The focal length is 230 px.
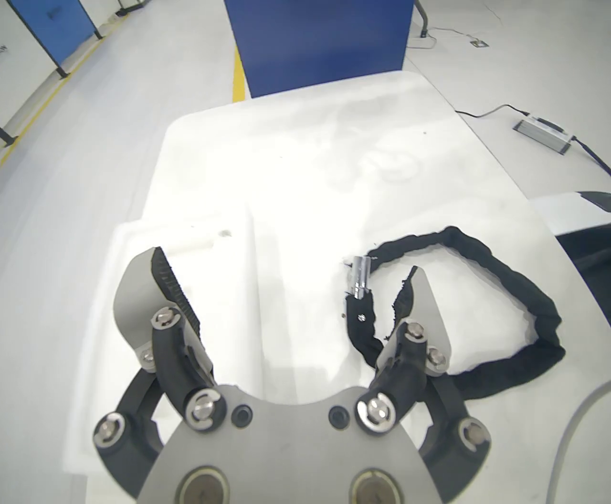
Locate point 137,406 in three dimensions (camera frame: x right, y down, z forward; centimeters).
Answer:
(-5.1, 5.0, 7.2)

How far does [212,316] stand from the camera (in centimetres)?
25.2

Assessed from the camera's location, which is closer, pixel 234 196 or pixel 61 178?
pixel 234 196

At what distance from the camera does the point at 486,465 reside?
18.1 centimetres

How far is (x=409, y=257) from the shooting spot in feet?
0.95

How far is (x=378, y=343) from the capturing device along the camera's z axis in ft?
0.75

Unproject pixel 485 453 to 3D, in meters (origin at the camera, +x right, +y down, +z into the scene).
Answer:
(0.054, 0.055, 0.057)

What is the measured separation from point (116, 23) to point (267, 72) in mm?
5766

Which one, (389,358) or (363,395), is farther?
(389,358)

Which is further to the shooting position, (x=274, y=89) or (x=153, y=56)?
(x=153, y=56)

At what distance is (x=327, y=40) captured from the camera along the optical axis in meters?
0.49

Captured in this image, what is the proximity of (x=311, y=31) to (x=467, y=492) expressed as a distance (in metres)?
0.78

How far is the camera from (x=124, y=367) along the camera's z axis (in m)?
0.23

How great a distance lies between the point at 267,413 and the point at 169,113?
7.393ft

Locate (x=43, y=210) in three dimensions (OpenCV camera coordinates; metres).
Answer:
(-1.684, -0.311, 1.429)

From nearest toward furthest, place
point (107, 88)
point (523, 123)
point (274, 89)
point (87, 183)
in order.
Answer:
point (274, 89) → point (523, 123) → point (87, 183) → point (107, 88)

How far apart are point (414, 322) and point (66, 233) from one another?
1.84 meters

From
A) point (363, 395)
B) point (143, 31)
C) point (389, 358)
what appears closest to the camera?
point (363, 395)

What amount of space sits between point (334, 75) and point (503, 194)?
48.2 cm

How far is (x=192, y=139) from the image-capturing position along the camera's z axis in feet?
1.60

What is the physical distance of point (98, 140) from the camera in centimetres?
172.8

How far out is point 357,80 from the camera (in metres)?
0.50

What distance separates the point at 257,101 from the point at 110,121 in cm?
212.2
